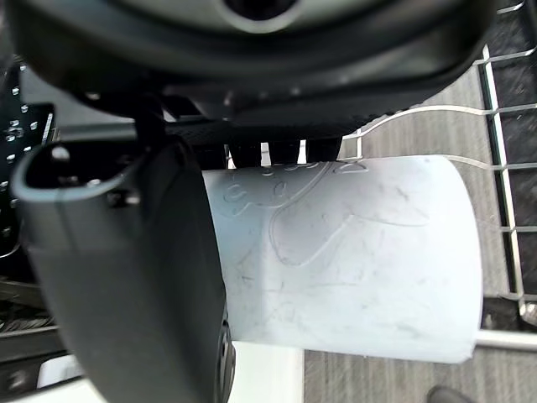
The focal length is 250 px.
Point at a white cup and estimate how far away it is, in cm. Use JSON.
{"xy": [360, 269], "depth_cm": 7.4}
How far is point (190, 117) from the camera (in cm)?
6.5
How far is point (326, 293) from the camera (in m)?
0.075
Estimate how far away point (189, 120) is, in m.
0.067
